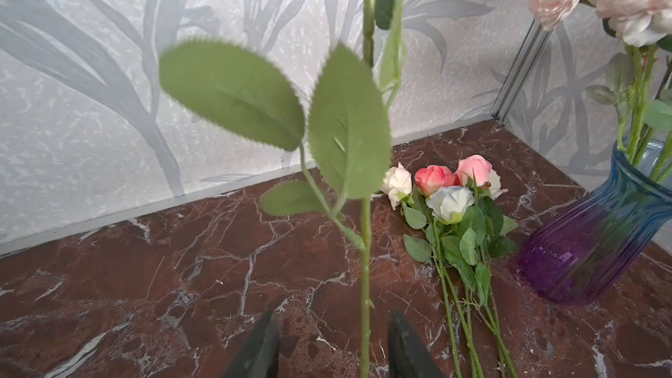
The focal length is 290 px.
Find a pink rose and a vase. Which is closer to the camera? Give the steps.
Pink rose: pixel (434, 176), depth ~ 51.6 cm
Vase: pixel (581, 249), depth ~ 36.8 cm
Comparison: 36.8 < 51.6
Answer: vase
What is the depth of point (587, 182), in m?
0.652
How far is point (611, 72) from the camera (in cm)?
29.5
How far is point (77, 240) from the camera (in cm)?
44.0
